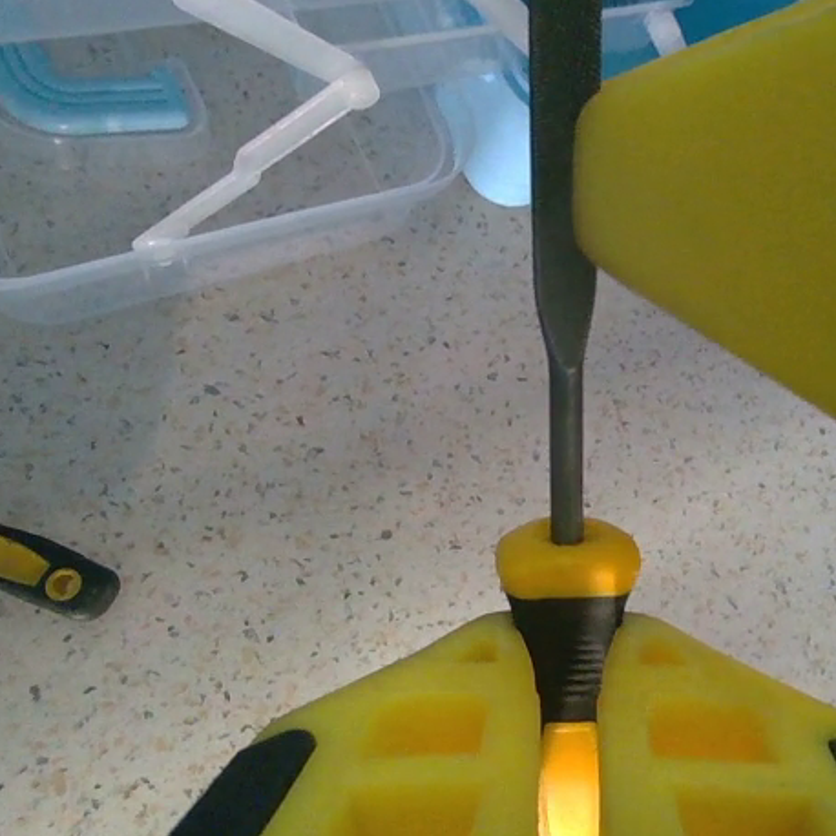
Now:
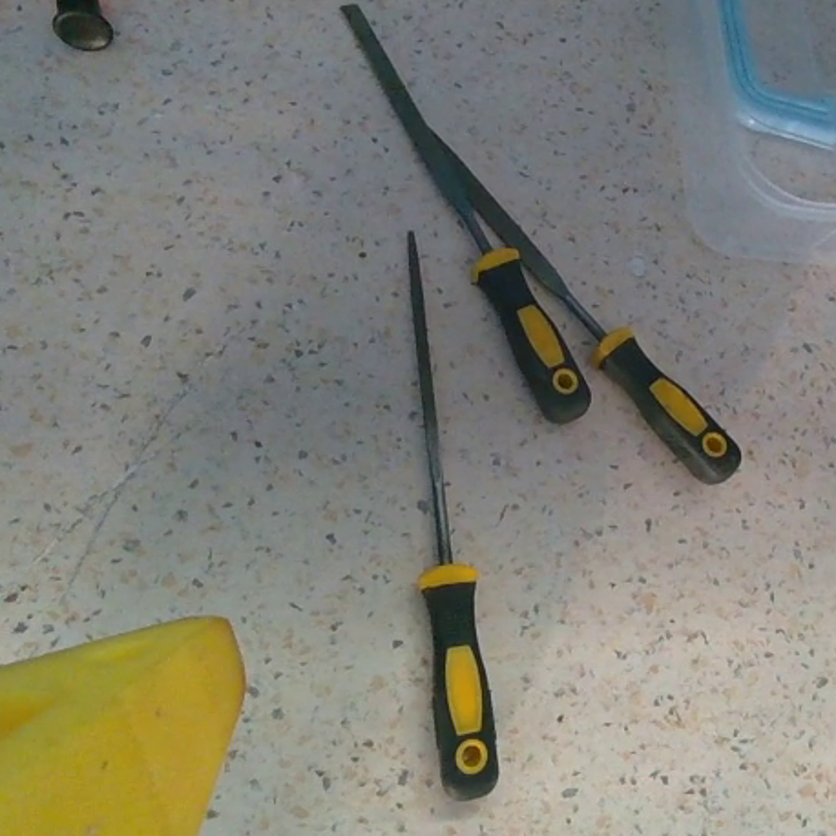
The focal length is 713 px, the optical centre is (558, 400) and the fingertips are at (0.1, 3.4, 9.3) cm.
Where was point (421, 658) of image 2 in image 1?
out of view
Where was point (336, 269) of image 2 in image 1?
out of view
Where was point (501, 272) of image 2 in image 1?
out of view
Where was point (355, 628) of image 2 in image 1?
out of view
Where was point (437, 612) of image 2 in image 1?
out of view
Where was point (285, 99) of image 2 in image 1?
out of view
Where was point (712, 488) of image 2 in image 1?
[109, 615]
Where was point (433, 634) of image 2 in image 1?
out of view
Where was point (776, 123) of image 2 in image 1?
[92, 123]
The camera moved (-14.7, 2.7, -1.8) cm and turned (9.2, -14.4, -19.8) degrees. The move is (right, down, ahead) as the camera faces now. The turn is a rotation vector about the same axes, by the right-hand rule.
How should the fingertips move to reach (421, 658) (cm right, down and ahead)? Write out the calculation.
Match in image 1: out of view, so can't triangulate
Depth ~ 20.2 cm
Right of the camera = (x - centre x) * depth / focal length = (421 - 558) * 20.2 / 713 = -3.9 cm
Down from the camera = (y - centre y) * depth / focal length = (658 - 400) * 20.2 / 713 = 7.3 cm
From the fingertips = (right, down, depth) - fingertips = (-3.9, 7.3, 20.2) - (0.1, 3.4, 9.3) = (-4.0, 3.9, 10.9) cm
Between the fingers? no
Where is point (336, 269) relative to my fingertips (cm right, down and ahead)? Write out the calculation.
Match in image 1: out of view, so can't triangulate
Depth ~ 23.1 cm
Right of the camera = (x - centre x) * depth / focal length = (336 - 558) * 23.1 / 713 = -7.2 cm
Down from the camera = (y - centre y) * depth / focal length = (269 - 400) * 23.1 / 713 = -4.2 cm
From the fingertips = (right, down, depth) - fingertips = (-7.2, -4.2, 23.1) - (0.1, 3.4, 9.3) = (-7.3, -7.6, 13.8) cm
Between the fingers? no
